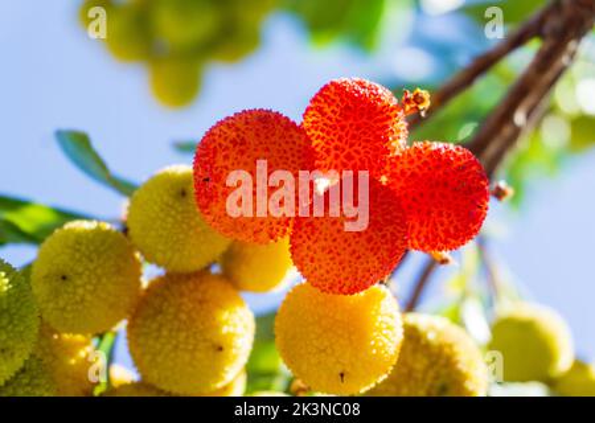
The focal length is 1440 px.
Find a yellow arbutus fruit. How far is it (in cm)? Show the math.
Position in the image: (191, 333)
Edges: (140, 373), (239, 296)
Apparent size = sqrt((239 - 140)**2 + (373 - 296)**2) = 125 px
Real size ~ 2.1 cm
Distance = focal length * real size / apparent size = 1440 * 2.1 / 125 = 24.2 cm
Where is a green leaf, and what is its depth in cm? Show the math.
Position in the image: (91, 160)
Edges: (57, 131), (130, 194)
Apparent size = sqrt((130 - 57)**2 + (194 - 131)**2) = 96 px
Real size ~ 1.8 cm
Distance = focal length * real size / apparent size = 1440 * 1.8 / 96 = 27.0 cm
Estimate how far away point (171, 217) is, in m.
0.236
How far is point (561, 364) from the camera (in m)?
0.306
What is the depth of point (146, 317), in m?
0.240
